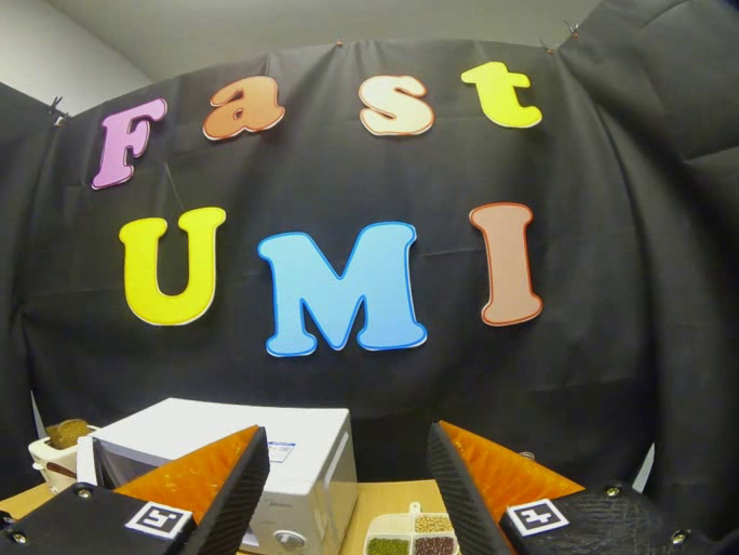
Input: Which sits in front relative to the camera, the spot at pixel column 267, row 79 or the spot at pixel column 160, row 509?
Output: spot at pixel column 160, row 509
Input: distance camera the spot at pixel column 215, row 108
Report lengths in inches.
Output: 31
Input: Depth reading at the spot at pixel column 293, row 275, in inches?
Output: 29
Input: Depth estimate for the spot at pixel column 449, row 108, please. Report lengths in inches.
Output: 31
